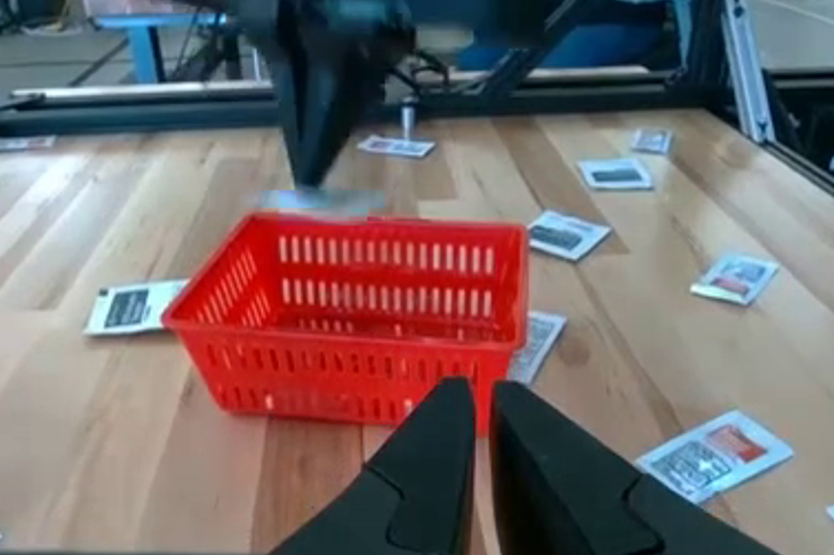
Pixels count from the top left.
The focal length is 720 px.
To reach the white packet at pixel (709, 461), the hand has to go right.
The white packet at pixel (709, 461) lies ahead of the gripper tips, along the gripper axis, by 16.8 cm.
The red basket at pixel (339, 310) lies ahead of the gripper tips, along the gripper axis, by 28.8 cm.
For the fingers to line up with the red basket at pixel (339, 310), the hand should shift 6.1 cm left.
From the wrist cam's viewpoint, getting the tool on the white packet at pixel (709, 461) means going down.
